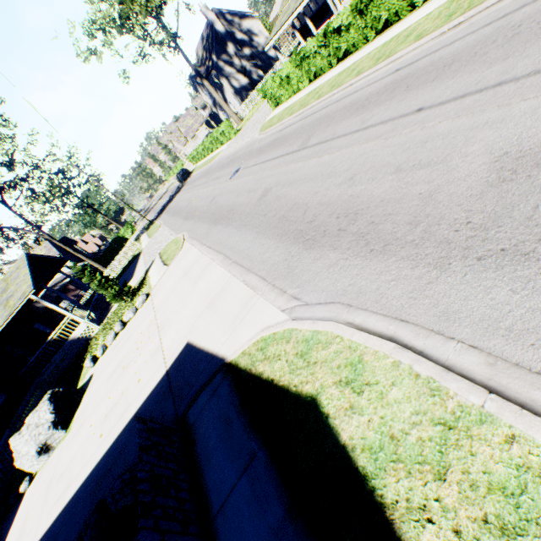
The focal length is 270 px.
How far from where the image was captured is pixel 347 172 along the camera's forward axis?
6832 millimetres

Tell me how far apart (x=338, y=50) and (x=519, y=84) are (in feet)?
41.4

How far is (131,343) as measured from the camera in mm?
11367

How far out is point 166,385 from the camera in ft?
22.9

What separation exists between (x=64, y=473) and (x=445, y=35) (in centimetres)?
1706

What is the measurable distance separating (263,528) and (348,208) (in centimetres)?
541

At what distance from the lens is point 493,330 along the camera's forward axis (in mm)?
2758

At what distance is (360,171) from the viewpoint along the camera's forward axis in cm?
644

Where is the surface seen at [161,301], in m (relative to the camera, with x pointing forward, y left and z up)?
(11.94, 4.83, -1.36)

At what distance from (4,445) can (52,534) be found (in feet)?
34.8

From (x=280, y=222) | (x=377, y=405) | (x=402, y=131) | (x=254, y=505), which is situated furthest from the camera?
(x=280, y=222)

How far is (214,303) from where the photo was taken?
7770mm

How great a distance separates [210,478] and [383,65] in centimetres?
1282

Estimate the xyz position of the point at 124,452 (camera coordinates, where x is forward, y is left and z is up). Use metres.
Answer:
(6.45, 3.48, -4.35)

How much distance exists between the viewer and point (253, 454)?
3766mm

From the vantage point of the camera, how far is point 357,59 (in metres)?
12.4

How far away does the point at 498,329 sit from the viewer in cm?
273

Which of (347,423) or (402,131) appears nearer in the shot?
(347,423)

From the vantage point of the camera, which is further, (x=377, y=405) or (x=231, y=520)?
(x=231, y=520)

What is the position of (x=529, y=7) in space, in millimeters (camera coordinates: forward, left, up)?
(5605, -5369, 5457)

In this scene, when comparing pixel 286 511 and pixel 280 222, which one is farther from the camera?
pixel 280 222

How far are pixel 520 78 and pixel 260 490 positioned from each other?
7.49 metres

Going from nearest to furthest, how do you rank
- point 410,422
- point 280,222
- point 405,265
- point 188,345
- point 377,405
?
point 410,422, point 377,405, point 405,265, point 188,345, point 280,222
